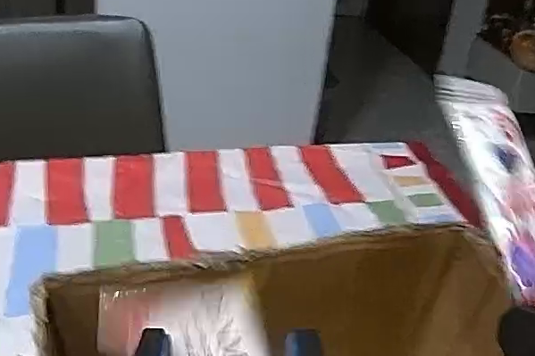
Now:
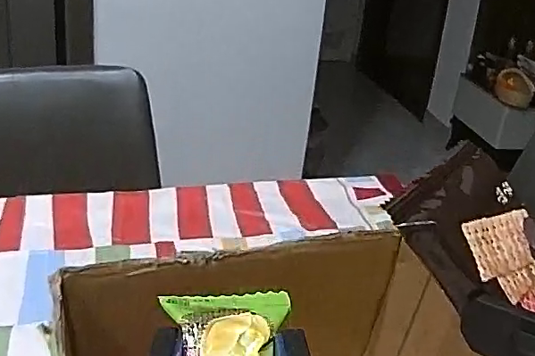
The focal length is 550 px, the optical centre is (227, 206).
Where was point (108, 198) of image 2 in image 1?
[108, 164]
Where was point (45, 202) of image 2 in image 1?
[38, 169]
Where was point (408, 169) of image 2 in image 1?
[420, 129]
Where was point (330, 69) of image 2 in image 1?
[341, 24]
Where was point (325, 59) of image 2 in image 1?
[338, 15]
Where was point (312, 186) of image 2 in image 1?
[335, 153]
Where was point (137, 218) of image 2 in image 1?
[140, 187]
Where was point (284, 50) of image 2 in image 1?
[296, 3]
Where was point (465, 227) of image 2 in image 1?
moved
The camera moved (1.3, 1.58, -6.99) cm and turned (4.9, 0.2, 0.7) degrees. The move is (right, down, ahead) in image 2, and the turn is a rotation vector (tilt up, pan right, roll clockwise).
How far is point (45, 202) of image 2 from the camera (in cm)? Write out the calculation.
Same point in image 1: (38, 169)
Lens distortion: too large to triangulate
Depth ≈ 62.5 cm
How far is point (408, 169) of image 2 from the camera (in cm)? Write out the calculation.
Same point in image 1: (420, 129)
Lens distortion: too large to triangulate
Depth ≈ 237.2 cm
